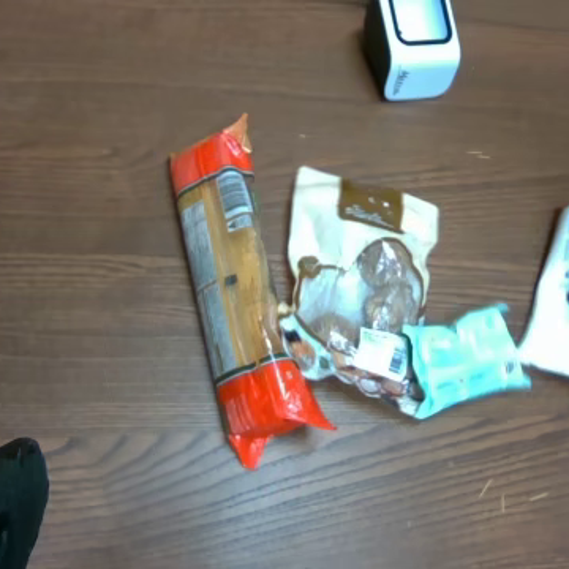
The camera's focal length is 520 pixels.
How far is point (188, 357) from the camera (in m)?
0.440
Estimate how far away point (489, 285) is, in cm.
53.0
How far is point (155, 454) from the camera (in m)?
0.405
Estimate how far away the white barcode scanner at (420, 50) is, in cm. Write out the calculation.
True size ≈ 10.8 cm
Opposite edges: (365, 50), (459, 50)
Size in the image = 459 − 365 = 94 px
Distance from the camera = focal length × true size / size in the image = 520 × 10.8 / 94 = 59.7 cm
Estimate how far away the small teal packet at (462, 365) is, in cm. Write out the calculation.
True size ≈ 6.7 cm
Opposite edges: (451, 326), (472, 399)
Size in the image = √((472 − 451)² + (399 − 326)²) = 76 px
Distance from the camera = focal length × true size / size in the image = 520 × 6.7 / 76 = 45.8 cm
